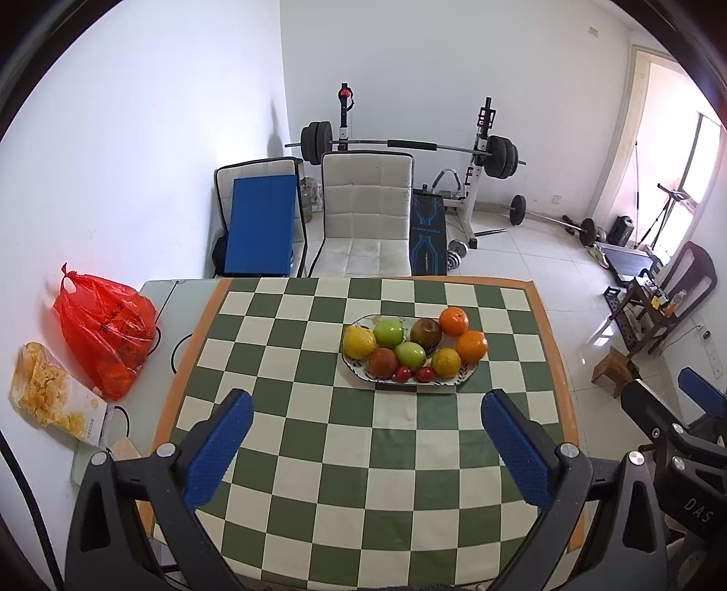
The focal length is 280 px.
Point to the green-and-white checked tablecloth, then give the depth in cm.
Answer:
(355, 454), 43.4 cm

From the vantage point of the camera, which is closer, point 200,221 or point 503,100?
point 200,221

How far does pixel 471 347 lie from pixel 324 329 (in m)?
0.310

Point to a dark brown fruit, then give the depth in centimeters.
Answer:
(426,333), 52.4 centimeters

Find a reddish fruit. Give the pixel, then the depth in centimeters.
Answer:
(383,362), 48.9 centimeters

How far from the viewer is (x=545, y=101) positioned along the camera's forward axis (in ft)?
4.713

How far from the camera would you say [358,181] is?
3.676 ft

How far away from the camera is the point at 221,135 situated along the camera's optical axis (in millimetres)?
1018

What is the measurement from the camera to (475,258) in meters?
1.891

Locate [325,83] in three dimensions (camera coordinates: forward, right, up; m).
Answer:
(1.581, -0.307, 1.708)

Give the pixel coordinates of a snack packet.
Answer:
(49,390)

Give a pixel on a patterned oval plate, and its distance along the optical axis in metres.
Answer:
(358, 369), 0.524 metres

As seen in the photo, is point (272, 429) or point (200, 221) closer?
point (272, 429)

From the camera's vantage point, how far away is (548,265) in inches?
74.04

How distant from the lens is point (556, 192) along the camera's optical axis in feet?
6.798

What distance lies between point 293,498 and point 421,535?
222 millimetres

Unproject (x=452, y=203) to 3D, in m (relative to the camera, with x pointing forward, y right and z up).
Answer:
(2.169, 0.735, 0.894)

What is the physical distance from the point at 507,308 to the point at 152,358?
906 millimetres

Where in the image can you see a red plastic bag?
[105,331]

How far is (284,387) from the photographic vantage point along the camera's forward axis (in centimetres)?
51.4

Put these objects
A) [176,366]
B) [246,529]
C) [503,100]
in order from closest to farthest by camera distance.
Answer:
[246,529], [176,366], [503,100]

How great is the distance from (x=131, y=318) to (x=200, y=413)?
0.961 ft

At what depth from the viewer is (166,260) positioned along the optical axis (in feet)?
2.693
